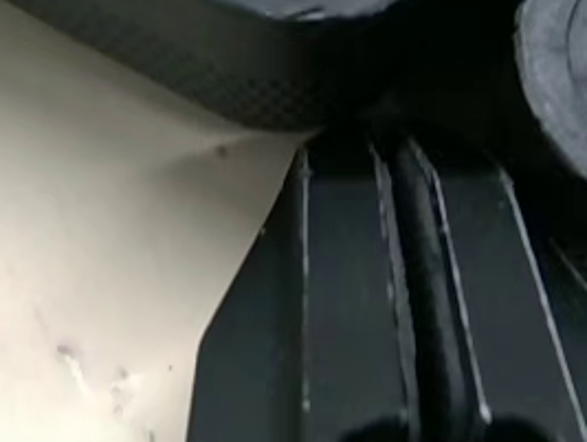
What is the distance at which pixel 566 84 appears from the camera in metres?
0.070

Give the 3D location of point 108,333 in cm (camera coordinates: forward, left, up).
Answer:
(9.2, 1.9, -1.1)

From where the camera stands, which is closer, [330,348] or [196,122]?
[330,348]

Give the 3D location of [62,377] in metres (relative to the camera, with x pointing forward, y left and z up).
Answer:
(0.091, 0.023, -0.016)

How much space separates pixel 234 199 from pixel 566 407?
0.050 metres

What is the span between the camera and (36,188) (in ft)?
0.322

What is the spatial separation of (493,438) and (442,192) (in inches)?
0.85

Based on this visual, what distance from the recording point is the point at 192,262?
0.312 feet

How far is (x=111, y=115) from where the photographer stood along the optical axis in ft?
0.333

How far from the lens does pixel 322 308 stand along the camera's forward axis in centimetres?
6.2

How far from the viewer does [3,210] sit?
9.7 cm

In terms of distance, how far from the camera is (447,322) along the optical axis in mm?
62

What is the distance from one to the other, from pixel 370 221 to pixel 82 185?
0.042 meters

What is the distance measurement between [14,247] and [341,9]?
1.83 inches

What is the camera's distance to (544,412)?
56mm

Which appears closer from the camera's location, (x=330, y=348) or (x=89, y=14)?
(x=330, y=348)

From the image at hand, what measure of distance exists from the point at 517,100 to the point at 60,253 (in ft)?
0.171

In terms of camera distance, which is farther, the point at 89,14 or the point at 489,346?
the point at 89,14

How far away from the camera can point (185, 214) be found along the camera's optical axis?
0.097m

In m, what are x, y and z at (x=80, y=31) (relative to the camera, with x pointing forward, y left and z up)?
(0.101, 0.025, 0.022)

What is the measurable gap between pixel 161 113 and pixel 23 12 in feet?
0.074
